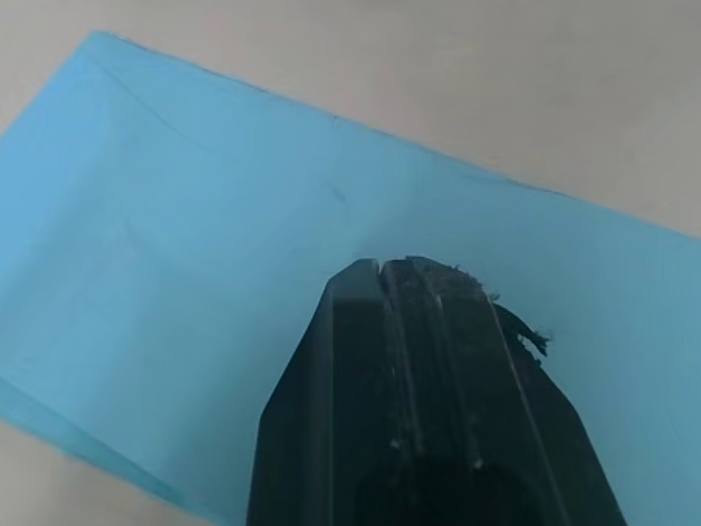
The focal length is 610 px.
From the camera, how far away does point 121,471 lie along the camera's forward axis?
9.4cm

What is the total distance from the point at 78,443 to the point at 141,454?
0.037 feet

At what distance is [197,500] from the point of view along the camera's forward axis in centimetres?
9.1

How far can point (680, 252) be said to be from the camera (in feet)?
0.322

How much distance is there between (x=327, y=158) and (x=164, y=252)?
0.034m

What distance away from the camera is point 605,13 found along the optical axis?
0.396ft

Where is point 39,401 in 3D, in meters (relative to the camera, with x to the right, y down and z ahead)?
(-0.051, 0.023, 0.100)

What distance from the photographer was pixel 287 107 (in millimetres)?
118

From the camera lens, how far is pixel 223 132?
0.117m

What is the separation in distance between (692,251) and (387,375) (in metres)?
0.064

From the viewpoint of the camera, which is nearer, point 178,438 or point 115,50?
point 178,438

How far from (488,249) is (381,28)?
0.056 m

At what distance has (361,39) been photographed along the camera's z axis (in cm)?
12.5

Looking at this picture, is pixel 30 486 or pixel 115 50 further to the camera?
pixel 115 50

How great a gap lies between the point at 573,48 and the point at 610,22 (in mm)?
10

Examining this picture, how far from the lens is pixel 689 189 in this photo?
0.338 ft

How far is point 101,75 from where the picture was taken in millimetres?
128

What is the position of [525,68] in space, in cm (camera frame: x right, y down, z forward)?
(3.4, -3.8, 11.8)

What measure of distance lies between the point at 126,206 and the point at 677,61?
10.8 cm

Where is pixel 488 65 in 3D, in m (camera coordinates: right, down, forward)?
(0.027, -0.039, 0.119)
